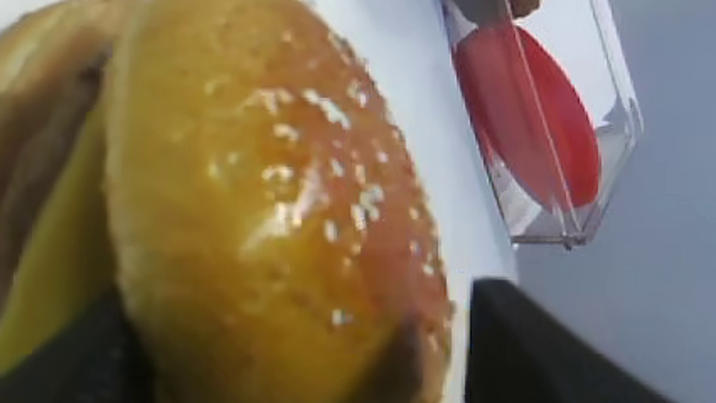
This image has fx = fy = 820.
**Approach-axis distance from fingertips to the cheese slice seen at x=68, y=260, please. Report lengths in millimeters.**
9 millimeters

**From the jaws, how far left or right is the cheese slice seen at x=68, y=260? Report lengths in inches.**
Left by 1.4 inches

